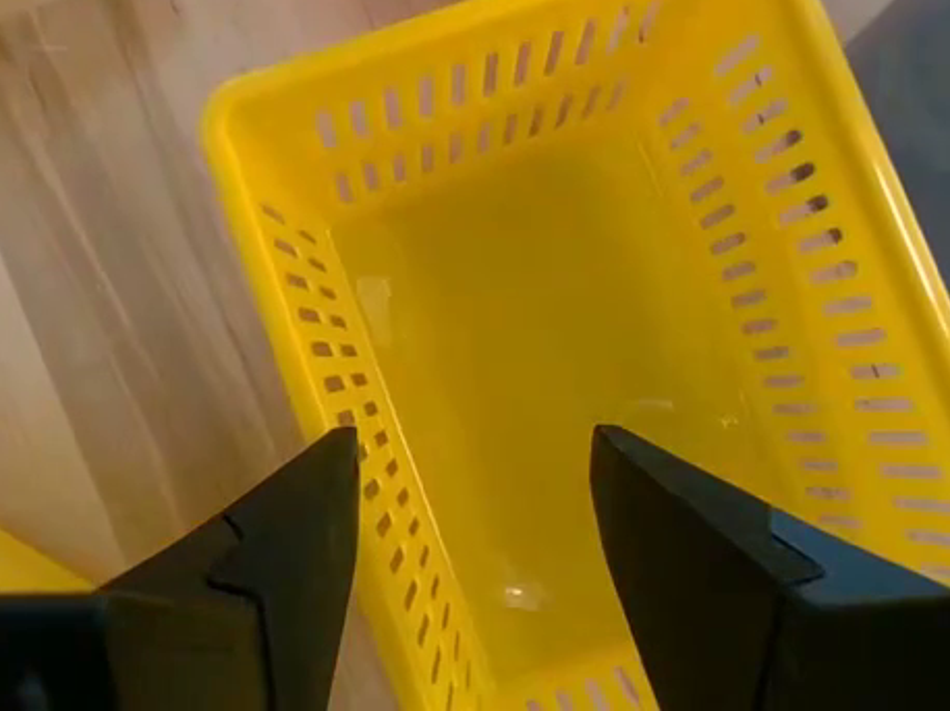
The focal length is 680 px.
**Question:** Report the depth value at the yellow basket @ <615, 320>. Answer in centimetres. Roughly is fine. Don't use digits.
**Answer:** Eighteen centimetres.

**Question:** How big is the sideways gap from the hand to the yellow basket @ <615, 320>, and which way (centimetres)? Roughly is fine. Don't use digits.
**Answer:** Right four centimetres.

